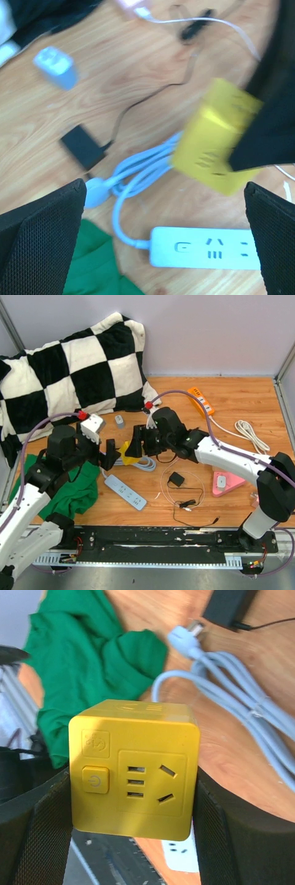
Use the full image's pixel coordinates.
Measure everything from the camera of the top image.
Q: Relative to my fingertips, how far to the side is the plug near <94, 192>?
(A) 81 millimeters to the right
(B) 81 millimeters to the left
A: B
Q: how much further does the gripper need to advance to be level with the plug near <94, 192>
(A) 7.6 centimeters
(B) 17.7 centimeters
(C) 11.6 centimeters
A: A
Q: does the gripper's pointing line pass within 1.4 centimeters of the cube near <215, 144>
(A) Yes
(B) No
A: B
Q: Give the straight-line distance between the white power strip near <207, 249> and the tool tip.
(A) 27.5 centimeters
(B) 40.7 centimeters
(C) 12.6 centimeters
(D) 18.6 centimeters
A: D
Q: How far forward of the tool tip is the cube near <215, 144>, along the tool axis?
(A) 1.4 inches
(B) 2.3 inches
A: A
